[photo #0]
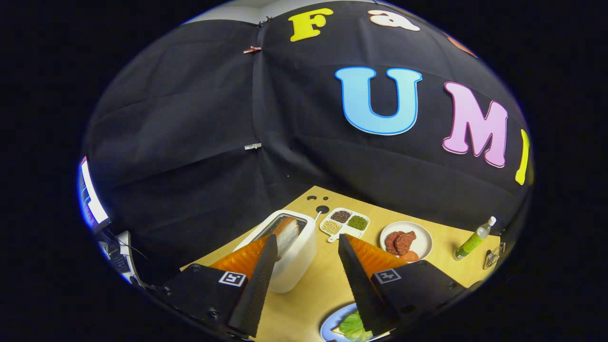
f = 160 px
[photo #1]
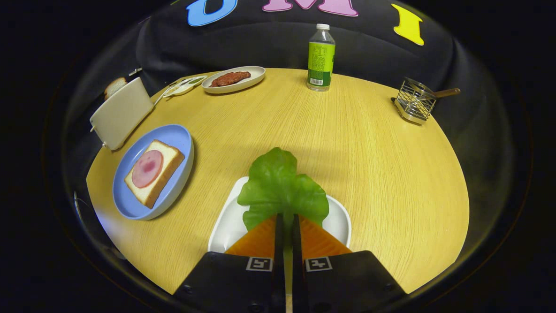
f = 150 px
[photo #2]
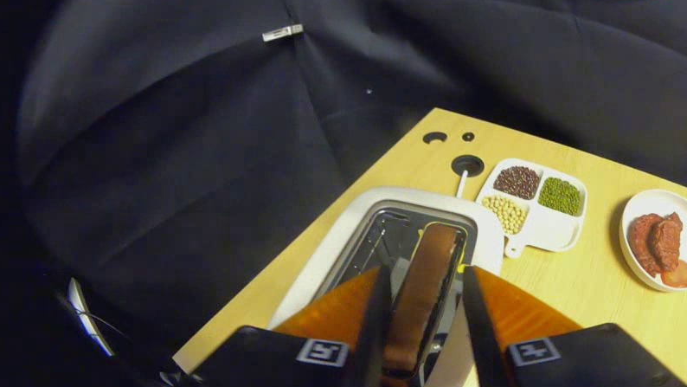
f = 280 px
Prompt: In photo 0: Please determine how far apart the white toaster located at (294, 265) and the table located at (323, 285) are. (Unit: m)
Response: 0.145 metres

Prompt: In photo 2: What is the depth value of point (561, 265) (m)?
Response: 0.267 metres

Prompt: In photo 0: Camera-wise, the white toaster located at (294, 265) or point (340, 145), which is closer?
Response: The white toaster located at (294, 265)

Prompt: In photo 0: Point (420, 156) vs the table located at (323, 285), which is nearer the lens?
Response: The table located at (323, 285)

